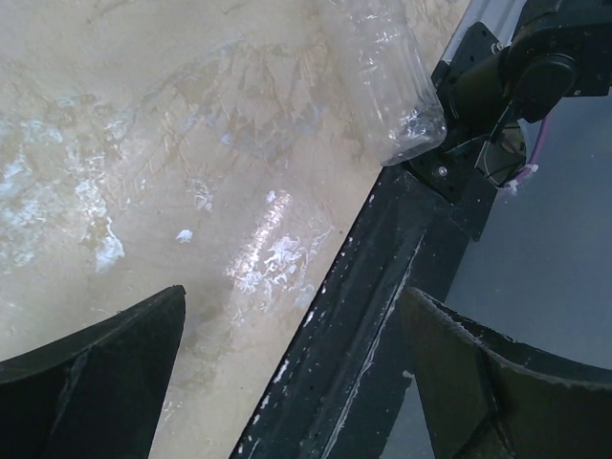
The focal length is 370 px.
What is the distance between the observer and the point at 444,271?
342 millimetres

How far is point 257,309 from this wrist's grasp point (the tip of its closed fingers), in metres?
0.132

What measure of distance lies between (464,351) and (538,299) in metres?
0.377

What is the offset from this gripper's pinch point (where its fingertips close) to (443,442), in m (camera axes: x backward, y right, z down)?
(0.047, 0.044, 0.033)

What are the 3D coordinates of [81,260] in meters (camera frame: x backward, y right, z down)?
(-0.227, -0.142, 0.017)

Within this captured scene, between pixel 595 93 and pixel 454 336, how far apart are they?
0.901ft

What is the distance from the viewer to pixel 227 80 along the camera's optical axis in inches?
11.00

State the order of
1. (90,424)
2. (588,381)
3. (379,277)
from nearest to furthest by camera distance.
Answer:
(588,381)
(90,424)
(379,277)

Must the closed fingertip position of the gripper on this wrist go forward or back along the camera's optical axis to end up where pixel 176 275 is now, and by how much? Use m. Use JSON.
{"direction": "forward", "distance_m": 0.102}

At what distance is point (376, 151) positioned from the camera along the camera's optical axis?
31.5 cm

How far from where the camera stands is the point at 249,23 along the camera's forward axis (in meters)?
0.292

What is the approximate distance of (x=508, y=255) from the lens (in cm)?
38.3

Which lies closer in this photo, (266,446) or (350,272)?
(266,446)

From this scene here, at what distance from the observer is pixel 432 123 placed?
304 mm

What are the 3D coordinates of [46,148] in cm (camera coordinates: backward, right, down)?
(-22.5, -16.2, -5.1)

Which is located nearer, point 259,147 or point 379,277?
point 259,147

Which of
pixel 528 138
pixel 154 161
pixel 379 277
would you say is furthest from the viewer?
pixel 528 138

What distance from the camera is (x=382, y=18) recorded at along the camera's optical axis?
0.311 metres

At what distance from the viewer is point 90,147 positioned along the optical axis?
0.236m

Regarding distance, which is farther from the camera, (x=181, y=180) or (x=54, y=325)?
(x=181, y=180)

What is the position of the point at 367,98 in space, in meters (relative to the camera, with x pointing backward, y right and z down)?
(-0.303, 0.045, -0.109)

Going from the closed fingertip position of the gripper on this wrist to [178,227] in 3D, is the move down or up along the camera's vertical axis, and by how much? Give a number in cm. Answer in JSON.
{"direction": "up", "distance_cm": 2.8}

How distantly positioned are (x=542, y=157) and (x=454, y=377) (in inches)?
16.60

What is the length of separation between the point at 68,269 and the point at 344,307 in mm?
193

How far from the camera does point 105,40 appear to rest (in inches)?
9.66

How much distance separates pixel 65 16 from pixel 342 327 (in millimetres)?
287

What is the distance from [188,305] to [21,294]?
0.309 ft
